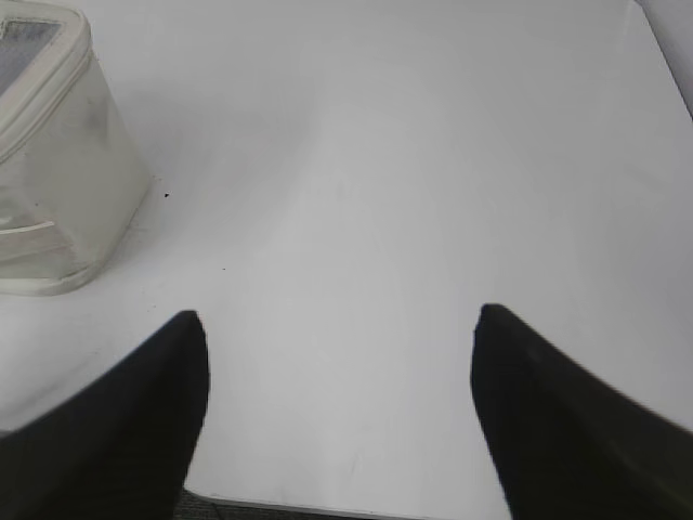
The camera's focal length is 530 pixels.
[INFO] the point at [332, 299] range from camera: 36.9 centimeters
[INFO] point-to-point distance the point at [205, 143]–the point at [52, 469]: 41.8 centimeters
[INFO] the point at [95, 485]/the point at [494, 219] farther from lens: the point at [494, 219]
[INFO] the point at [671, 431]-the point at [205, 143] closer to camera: the point at [671, 431]
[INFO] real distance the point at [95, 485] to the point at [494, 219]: 37.5 centimeters
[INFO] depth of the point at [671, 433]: 7.2 centimeters
